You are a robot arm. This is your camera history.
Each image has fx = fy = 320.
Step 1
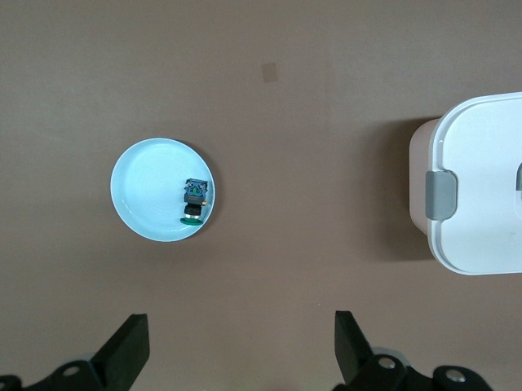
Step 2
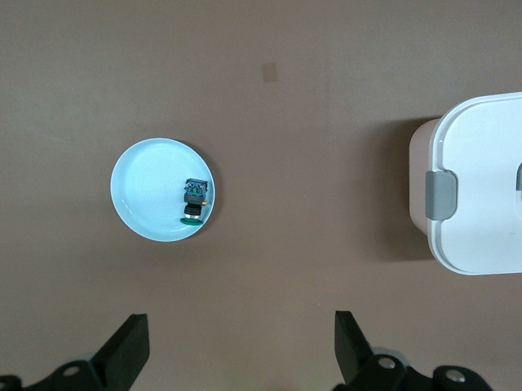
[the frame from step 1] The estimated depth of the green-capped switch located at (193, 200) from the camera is 54 centimetres.
